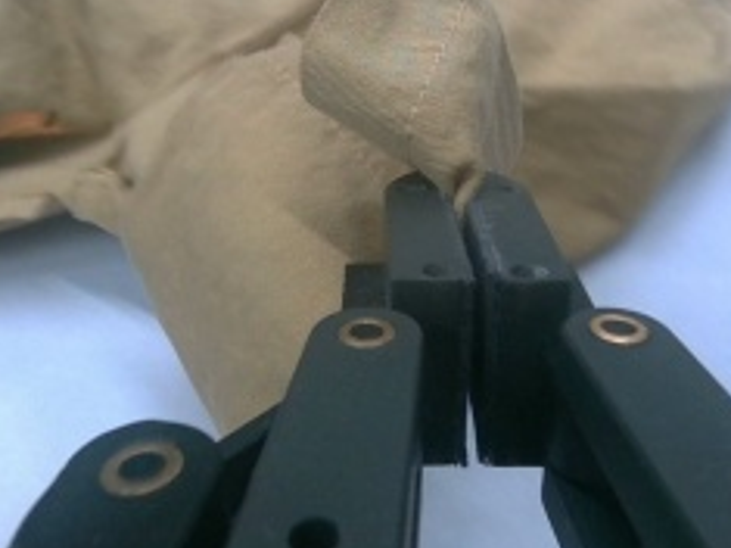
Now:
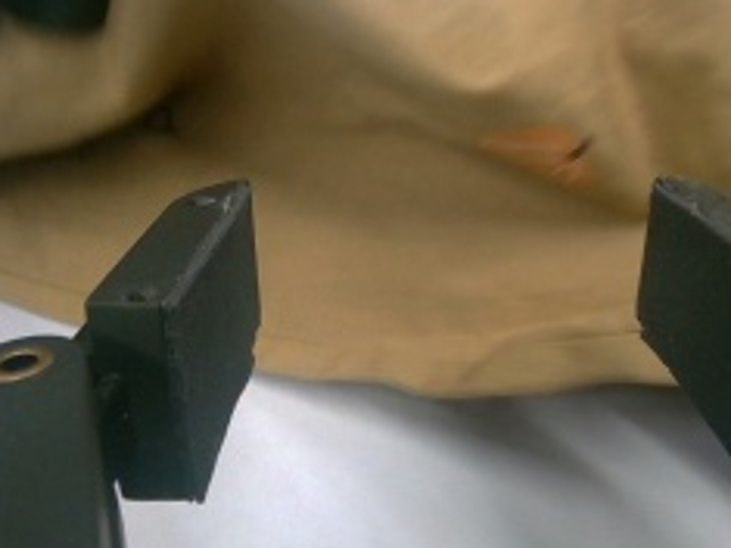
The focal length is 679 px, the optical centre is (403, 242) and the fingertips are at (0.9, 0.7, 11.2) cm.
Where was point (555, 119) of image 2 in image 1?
[22, 105]
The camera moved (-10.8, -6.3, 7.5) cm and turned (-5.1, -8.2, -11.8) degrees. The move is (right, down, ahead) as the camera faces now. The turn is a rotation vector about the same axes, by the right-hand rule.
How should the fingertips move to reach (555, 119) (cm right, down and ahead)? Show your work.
Same point in image 1: (22, 105)
Lens distortion: small
Corrected for the turn = (22, 105) rotated by (5.1, 8.2, 11.8) degrees = (172, -11)
Shift in x = 172 − 555 = -383 px
Pixels from centre = 172 − 403 = -231 px
Depth = (focal length × move right − pixels from centre × move ahead) ÷ shift = (679 × (-10.8) − (-231) × 7.5) ÷ (-383) = (-7333.2 − (-1732.5)) ÷ (-383) = -5600.7 ÷ (-383) = 14.6 cm
Right of the camera = (x − centre x) × depth ÷ focal length = (555 − 403) × 14.6 ÷ 679 = 3.3 cm
Down from the camera = (y − centre y) × depth ÷ focal length = (119 − 242) × 14.6 ÷ 679 = -2.6 cm
Offset = (right, down, depth) − fingertips = (3.3, -2.6, 14.6) − (0.9, 0.7, 11.2) = (2.4, -3.3, 3.4) cm
Between the fingers? no
